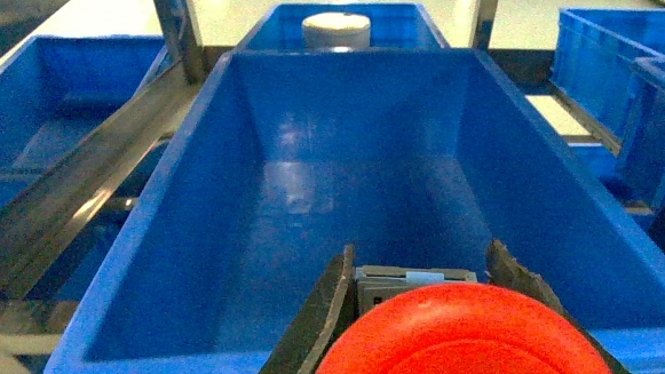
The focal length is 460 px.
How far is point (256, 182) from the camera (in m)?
0.660
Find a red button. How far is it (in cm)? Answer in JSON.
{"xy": [467, 369], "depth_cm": 5.7}
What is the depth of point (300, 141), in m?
0.696
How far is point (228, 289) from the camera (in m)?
0.495
